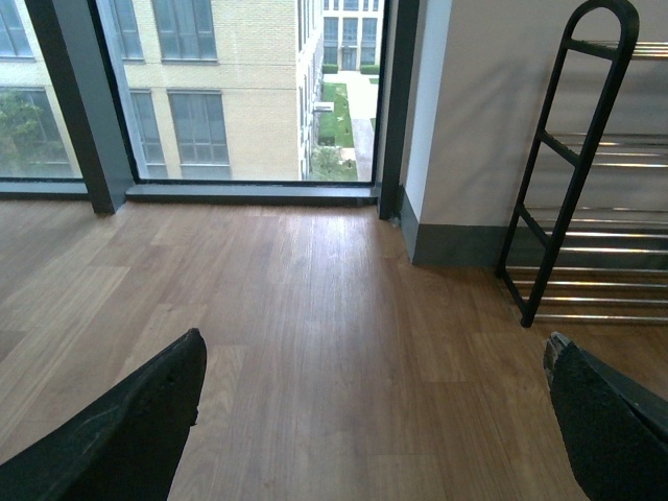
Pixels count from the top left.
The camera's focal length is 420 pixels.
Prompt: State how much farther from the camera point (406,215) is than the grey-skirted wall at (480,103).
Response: Something like 30.7 cm.

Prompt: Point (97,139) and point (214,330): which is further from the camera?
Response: I'd go with point (97,139).

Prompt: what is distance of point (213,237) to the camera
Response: The camera is 116.7 cm from point (213,237).

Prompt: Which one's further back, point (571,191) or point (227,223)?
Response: I'd go with point (227,223).

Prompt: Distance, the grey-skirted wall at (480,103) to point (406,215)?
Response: I get 37.1 cm.

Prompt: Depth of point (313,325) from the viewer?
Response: I'd estimate 85.2 cm.

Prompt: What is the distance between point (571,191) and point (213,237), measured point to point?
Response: roughly 87.9 cm

